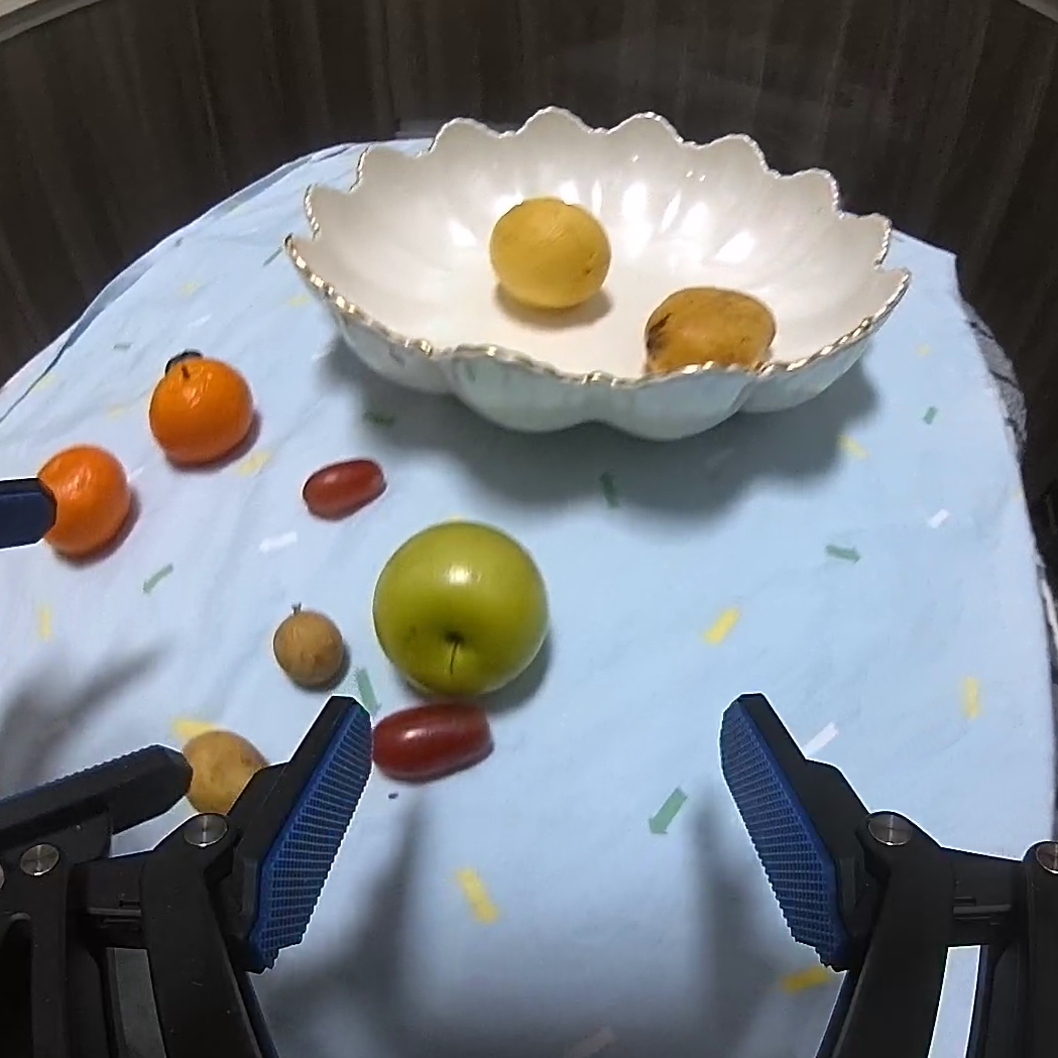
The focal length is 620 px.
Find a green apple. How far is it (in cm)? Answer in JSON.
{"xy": [460, 602], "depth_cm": 15.2}
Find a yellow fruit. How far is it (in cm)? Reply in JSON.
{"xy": [549, 247], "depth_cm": 25.0}
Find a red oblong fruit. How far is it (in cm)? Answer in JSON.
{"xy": [421, 743], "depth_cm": 15.5}
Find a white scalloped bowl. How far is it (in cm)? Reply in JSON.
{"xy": [397, 251], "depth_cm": 29.7}
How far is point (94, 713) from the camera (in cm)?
16.2
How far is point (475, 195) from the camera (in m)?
0.330
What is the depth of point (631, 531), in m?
0.215
